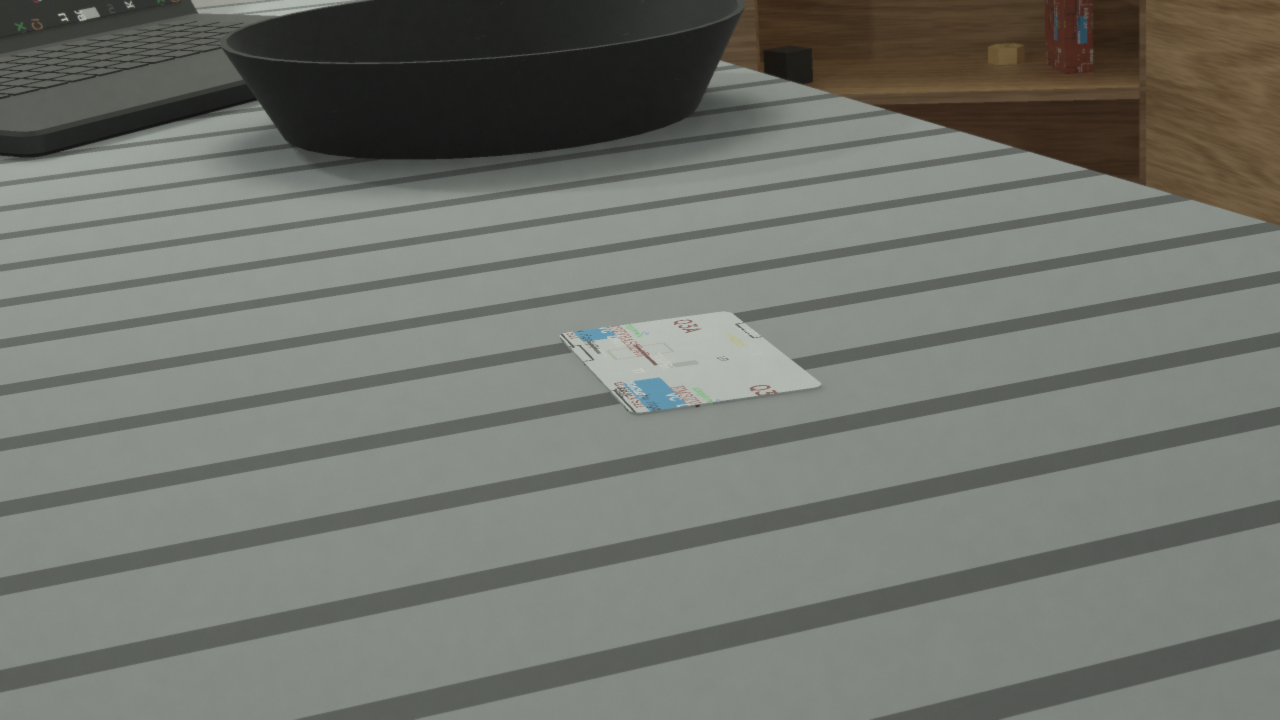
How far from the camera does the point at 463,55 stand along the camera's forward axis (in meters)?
1.131

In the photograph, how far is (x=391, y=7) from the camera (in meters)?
1.127

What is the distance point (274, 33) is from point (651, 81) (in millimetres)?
218

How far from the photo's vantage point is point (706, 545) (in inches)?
19.74

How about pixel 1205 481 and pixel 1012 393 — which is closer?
pixel 1205 481

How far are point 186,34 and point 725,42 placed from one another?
41.5cm

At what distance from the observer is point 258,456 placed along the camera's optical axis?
1.910ft

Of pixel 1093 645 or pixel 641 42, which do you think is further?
pixel 641 42

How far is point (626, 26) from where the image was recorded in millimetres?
1114

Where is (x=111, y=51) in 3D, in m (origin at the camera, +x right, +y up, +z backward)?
(-0.292, 0.170, -1.240)

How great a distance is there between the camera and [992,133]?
7.790ft

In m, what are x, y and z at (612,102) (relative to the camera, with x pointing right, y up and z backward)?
(-0.012, 0.109, -0.951)

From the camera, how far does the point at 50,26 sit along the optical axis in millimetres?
1300

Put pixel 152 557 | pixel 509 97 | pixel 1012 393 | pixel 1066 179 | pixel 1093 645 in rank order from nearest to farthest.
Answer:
pixel 1093 645, pixel 152 557, pixel 1012 393, pixel 1066 179, pixel 509 97

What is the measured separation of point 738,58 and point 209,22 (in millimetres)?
924

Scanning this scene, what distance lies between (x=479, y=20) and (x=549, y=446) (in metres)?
0.597

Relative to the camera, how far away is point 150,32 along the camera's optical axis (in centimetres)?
130.7
